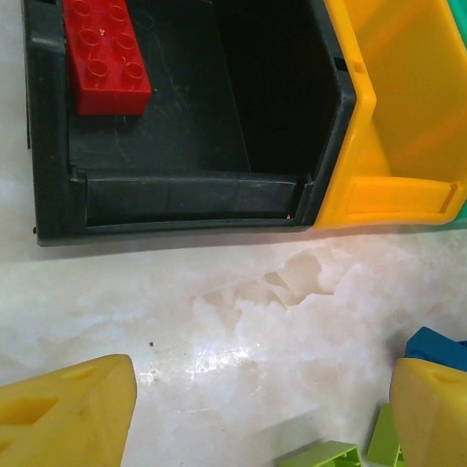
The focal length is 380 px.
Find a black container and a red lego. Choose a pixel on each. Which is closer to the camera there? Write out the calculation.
Black container: pixel (233, 146), depth: about 21.9 cm
Red lego: pixel (109, 82), depth: about 17.2 cm
Depths: 17.2 < 21.9
Answer: red lego
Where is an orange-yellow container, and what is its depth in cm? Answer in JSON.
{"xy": [425, 128], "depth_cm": 25.9}
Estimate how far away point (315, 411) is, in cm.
19.2
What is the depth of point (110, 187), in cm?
13.3
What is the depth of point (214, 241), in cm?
19.6
